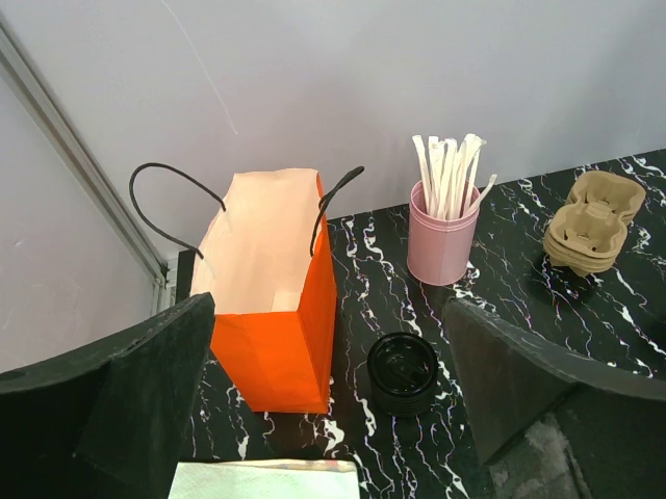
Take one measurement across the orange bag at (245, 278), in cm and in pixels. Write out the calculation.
Real span ≈ 29.0 cm
Edge pixels: (243, 397), (247, 174)
Apparent span = √((247 - 243)² + (397 - 174)²) = 223 px
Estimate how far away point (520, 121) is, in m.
0.74
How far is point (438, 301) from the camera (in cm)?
67.5
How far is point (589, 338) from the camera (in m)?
0.60
